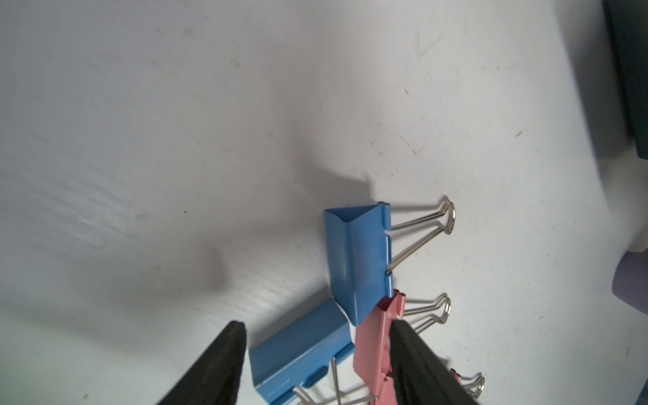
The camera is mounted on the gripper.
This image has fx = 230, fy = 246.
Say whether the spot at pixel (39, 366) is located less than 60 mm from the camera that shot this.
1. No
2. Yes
1
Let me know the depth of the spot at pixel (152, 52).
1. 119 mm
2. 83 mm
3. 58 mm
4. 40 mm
2
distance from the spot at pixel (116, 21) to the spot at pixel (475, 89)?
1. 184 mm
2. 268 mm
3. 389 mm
1
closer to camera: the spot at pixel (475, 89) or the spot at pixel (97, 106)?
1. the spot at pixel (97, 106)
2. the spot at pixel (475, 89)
1
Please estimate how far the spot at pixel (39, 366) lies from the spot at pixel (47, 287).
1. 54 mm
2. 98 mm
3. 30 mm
3
